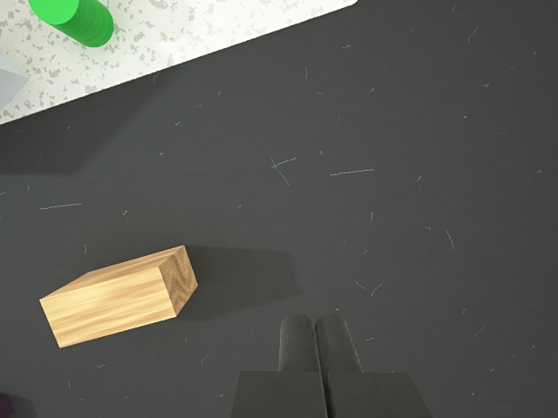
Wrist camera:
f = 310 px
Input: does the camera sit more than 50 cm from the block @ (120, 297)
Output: no
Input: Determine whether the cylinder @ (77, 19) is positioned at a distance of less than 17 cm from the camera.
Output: no
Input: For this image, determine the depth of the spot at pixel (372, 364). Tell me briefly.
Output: The range from the camera to the spot at pixel (372, 364) is 30.0 cm.
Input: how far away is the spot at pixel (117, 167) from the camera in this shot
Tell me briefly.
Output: In this image, the depth of the spot at pixel (117, 167) is roughly 27.5 cm.
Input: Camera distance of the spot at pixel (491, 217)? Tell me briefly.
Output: The spot at pixel (491, 217) has a depth from the camera of 27.7 cm.
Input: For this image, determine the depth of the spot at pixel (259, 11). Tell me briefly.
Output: The distance from the camera to the spot at pixel (259, 11) is 25.3 cm.
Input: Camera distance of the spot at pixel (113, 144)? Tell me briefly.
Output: The spot at pixel (113, 144) has a depth from the camera of 27.2 cm.
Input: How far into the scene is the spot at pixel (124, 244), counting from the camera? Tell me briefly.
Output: In camera coordinates, the spot at pixel (124, 244) has a depth of 28.6 cm.
